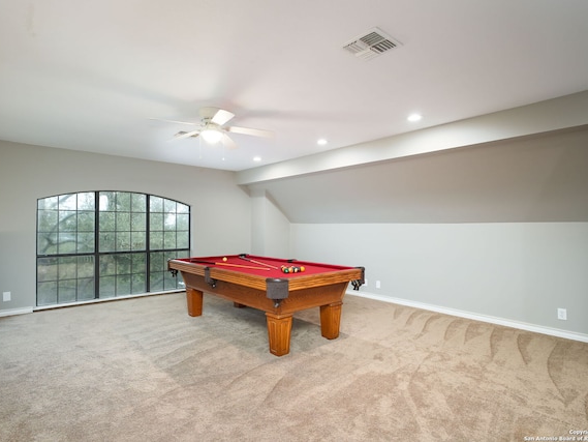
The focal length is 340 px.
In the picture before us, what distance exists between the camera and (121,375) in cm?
280

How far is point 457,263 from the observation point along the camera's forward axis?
491cm

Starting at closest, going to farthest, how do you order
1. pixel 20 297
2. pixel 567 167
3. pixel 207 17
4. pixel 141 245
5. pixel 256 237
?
pixel 207 17 → pixel 567 167 → pixel 20 297 → pixel 141 245 → pixel 256 237

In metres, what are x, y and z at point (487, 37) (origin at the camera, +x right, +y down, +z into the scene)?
(1.20, -1.14, 2.17)

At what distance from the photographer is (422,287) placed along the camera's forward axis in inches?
208

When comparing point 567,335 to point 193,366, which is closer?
point 193,366

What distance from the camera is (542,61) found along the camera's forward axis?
8.18ft

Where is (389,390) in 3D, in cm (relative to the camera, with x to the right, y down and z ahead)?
(71, 128, 260)

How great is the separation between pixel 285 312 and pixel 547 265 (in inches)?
125

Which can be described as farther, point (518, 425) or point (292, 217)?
point (292, 217)

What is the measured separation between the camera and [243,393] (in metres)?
2.53

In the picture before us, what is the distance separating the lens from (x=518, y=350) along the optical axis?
3.49 m

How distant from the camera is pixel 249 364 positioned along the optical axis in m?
3.04

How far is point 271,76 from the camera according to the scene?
270cm

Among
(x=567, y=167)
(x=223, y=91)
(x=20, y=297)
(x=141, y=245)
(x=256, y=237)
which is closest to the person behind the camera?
(x=223, y=91)

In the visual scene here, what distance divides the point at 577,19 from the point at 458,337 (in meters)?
3.08

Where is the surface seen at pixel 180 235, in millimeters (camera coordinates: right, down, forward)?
(-2174, 276, 6434)

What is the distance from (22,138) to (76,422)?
404 cm

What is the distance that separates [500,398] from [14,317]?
18.5ft

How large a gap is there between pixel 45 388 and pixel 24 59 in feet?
8.01

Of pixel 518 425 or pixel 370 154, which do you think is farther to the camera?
pixel 370 154

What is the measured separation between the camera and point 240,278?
3.36m

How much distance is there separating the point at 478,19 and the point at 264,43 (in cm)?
127
